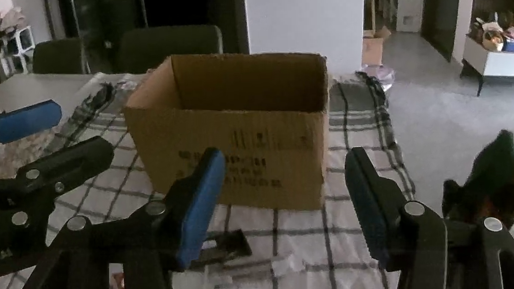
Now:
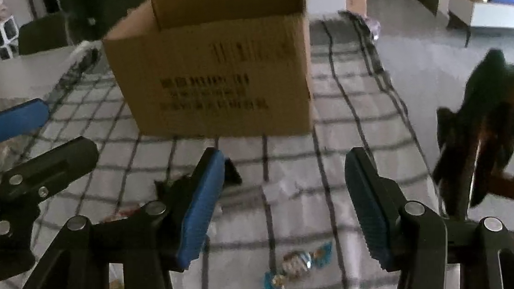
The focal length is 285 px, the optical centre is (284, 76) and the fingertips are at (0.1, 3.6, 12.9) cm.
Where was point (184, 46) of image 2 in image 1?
[205, 126]
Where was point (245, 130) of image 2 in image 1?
[258, 202]
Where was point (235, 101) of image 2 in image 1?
[251, 179]
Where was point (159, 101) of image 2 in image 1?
[175, 168]
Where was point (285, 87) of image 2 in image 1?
[300, 172]
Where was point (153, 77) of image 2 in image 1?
[171, 147]
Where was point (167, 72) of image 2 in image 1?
[186, 146]
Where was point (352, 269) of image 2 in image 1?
out of view
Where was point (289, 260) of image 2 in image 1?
out of view
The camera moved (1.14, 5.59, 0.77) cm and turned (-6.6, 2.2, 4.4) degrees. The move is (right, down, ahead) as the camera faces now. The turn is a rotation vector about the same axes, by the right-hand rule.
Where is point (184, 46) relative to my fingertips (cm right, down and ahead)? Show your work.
Match in image 1: (205, 126)
Lens distortion: too large to triangulate
Depth ~ 26.9 cm
Right of the camera ~ -9.9 cm
Down from the camera ~ -3.0 cm
From the fingertips = (right, down, depth) - fingertips = (-9.9, -3.0, 26.9) - (0.1, 3.6, 12.9) = (-10.0, -6.6, 14.0) cm
Would closing now pinch that exact spot? no
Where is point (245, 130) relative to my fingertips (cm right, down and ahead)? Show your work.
Match in image 1: (258, 202)
Lens distortion: too large to triangulate
Depth ~ 33.3 cm
Right of the camera = (x - centre x) * depth / focal length = (245 - 284) * 33.3 / 285 = -4.6 cm
Down from the camera = (y - centre y) * depth / focal length = (130 - 76) * 33.3 / 285 = 6.3 cm
From the fingertips = (right, down, depth) - fingertips = (-4.6, 6.3, 33.3) - (0.1, 3.6, 12.9) = (-4.7, 2.7, 20.4) cm
Would closing now pinch that exact spot? no
